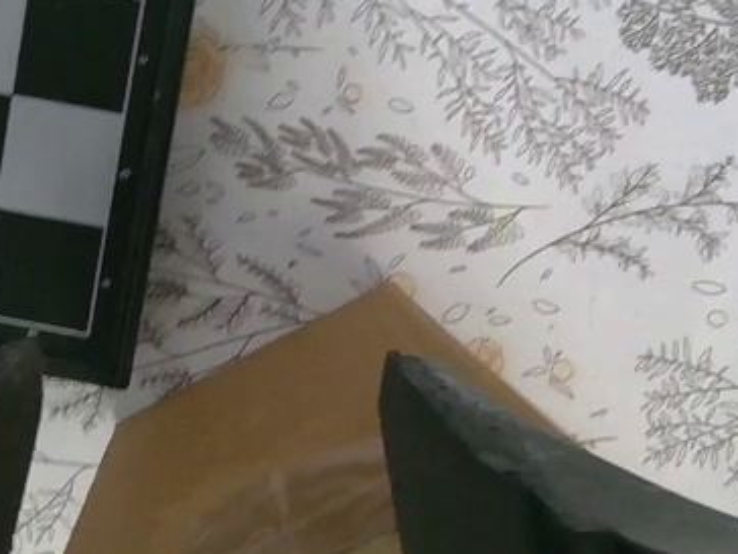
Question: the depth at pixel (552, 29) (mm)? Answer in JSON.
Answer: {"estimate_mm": 299}

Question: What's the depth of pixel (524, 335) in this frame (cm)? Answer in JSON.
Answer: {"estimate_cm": 31.4}

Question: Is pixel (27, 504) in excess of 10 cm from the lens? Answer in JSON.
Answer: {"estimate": true}

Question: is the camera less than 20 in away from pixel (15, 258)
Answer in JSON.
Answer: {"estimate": true}

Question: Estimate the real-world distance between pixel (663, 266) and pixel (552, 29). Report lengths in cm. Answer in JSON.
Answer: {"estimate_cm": 8.9}

